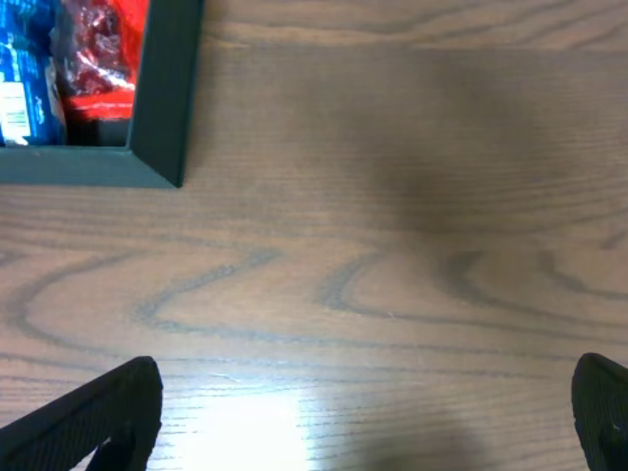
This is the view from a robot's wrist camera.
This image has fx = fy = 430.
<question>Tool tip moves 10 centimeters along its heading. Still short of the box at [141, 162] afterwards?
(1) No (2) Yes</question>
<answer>(2) Yes</answer>
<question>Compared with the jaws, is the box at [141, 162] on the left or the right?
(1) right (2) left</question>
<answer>(2) left</answer>
